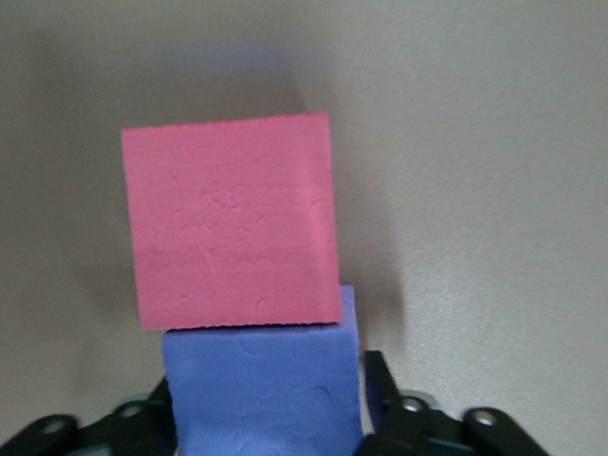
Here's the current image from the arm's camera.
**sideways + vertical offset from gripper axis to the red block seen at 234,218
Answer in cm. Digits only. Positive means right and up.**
[-1.1, +6.9]

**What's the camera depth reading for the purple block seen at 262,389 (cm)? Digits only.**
11.4

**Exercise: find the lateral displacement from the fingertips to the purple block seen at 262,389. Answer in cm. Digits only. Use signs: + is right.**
-0.3

